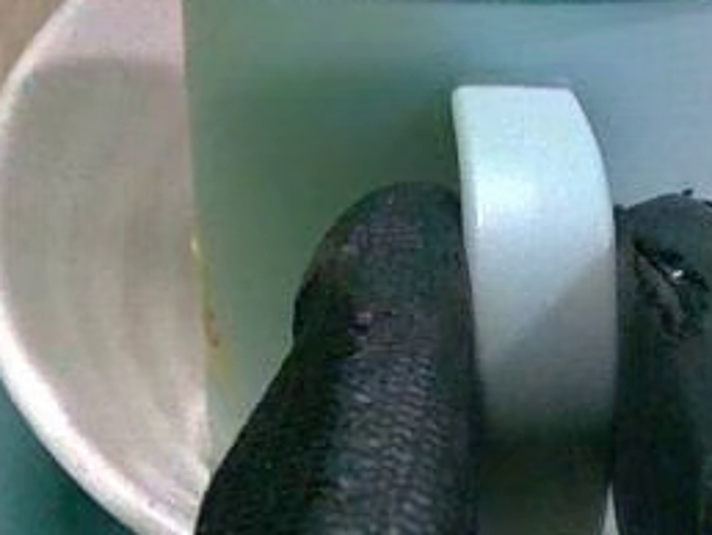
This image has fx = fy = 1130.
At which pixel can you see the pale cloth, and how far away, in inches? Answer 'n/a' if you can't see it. n/a
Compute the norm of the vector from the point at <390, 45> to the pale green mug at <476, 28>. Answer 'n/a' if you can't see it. 0.3 inches
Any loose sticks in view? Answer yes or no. no
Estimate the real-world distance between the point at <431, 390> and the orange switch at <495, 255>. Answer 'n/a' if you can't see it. n/a
